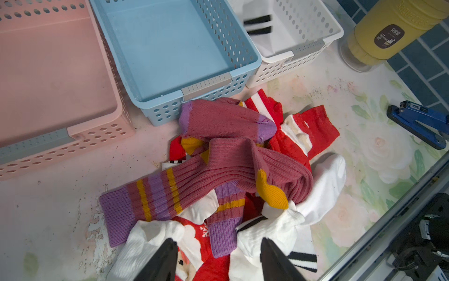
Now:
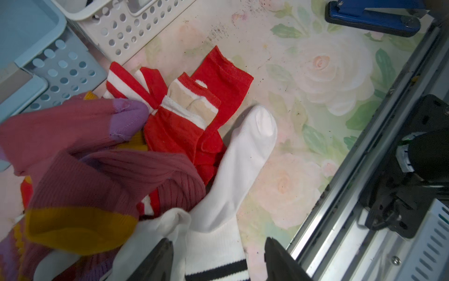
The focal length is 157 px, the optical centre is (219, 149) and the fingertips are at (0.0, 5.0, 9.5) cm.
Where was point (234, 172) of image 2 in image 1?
[323, 193]
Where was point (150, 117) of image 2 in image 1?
[274, 133]
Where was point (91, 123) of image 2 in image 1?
[245, 124]
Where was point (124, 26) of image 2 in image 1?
[273, 69]
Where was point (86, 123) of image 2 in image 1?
[242, 122]
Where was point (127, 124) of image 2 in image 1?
[266, 134]
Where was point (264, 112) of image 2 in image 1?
[343, 161]
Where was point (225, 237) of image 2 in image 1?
[303, 235]
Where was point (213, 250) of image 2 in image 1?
[297, 240]
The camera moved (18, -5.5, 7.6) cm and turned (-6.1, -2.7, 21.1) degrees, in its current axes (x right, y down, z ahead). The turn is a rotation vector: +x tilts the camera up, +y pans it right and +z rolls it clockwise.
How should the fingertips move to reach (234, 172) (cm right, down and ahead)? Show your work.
In image 1: (323, 193)
Lens distortion: small
Without the rotation = (323, 193) rotated by (6.1, 2.7, -21.1) degrees = (339, 135)
Shift in x = 339 - 234 = 105 px
Pixels from centre = 339 - 219 = 120 px
Depth = (focal length * move right - pixels from centre * move ahead) / shift = (157 * 18 - 120 * 7.6) / 105 = (2826 - 912) / 105 = 1914 / 105 = 18.2 cm
Right of the camera ~ 1.7 cm
Down from the camera ~ 2.5 cm
From the fingertips = (right, down, depth) - fingertips = (1.7, 2.5, 18.2) - (0.0, 5.0, 9.5) = (1.7, -2.5, 8.7) cm
Between the fingers? no
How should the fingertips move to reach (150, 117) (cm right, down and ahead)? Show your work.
In image 1: (274, 133)
Lens distortion: small
Without the rotation = (274, 133) rotated by (6.1, 2.7, -21.1) degrees = (271, 95)
Shift in x = 271 - 150 = 121 px
Pixels from centre = 271 - 219 = 52 px
Depth = (focal length * move right - pixels from centre * move ahead) / shift = (157 * 18 - 52 * 7.6) / 121 = (2826 - 395.2) / 121 = 2430.8 / 121 = 20.1 cm
Right of the camera ~ -8.9 cm
Down from the camera ~ -3.9 cm
From the fingertips = (right, down, depth) - fingertips = (-8.9, -3.9, 20.1) - (0.0, 5.0, 9.5) = (-8.9, -8.9, 10.6) cm
Between the fingers? no
